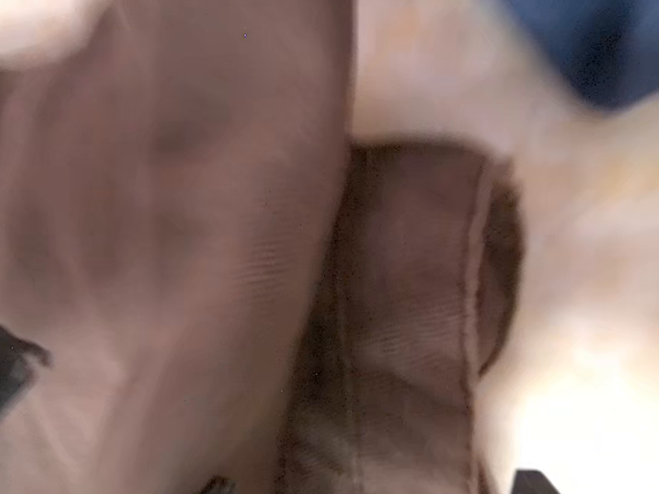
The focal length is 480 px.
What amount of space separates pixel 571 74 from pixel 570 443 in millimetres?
99

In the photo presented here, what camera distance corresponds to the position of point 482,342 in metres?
0.15

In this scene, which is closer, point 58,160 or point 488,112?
point 488,112

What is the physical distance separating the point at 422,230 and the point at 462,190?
0.02m

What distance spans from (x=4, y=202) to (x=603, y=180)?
0.720 ft

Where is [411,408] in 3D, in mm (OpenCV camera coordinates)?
(25, 46, 143)

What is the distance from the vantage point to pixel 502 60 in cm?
14.4

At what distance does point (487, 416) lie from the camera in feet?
0.47

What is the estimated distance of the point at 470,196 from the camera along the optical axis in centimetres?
13.8

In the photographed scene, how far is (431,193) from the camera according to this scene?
0.14m

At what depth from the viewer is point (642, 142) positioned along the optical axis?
0.12 metres

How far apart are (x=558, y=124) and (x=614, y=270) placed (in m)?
0.04

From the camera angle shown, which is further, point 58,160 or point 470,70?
point 58,160

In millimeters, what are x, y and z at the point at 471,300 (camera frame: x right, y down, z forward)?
(41, 14, 135)

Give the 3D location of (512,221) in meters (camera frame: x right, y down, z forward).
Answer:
(0.056, -0.007, 0.142)

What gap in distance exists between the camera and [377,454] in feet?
0.48

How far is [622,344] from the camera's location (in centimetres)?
12.6

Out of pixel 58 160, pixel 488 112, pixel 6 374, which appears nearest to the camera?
pixel 6 374

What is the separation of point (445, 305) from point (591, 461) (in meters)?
0.06

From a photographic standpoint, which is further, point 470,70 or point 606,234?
point 470,70

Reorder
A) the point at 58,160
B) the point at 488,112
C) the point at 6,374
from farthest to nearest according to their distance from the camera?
1. the point at 58,160
2. the point at 488,112
3. the point at 6,374

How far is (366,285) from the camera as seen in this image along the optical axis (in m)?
0.15
